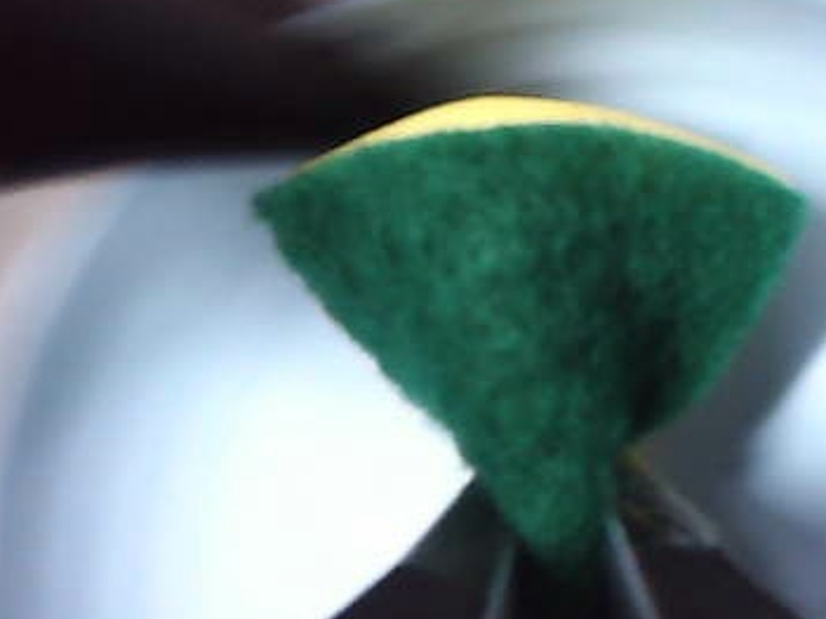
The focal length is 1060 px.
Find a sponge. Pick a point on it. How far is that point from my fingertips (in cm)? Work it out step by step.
Where the fingertips would meet: at (558, 469), depth ≈ 13.4 cm
Sponge: at (554, 267), depth ≈ 11.9 cm
Forward = object depth - fingertip depth = 11.9 - 13.4 = -1.5 cm
Right of the fingertips ≈ -0.1 cm
Down from the fingertips ≈ -2.6 cm
Distance = √(forward² + right² + down²) = √((-1.5)² + (-0.1)² + (-2.6)²) = 3.0 cm
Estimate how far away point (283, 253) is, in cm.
14.3
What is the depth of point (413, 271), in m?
0.123
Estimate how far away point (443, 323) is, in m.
0.120
